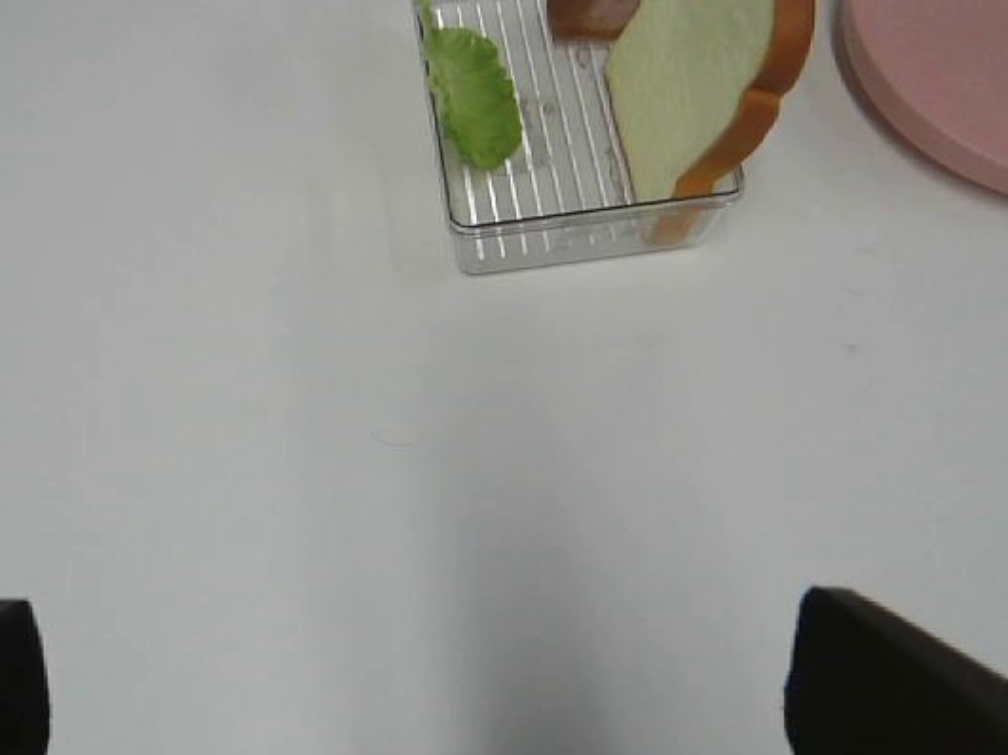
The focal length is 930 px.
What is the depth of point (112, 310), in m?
0.45
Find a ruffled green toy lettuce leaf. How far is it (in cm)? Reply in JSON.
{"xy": [471, 84], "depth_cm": 45.6}
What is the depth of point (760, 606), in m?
0.39
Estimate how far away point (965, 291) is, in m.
0.44
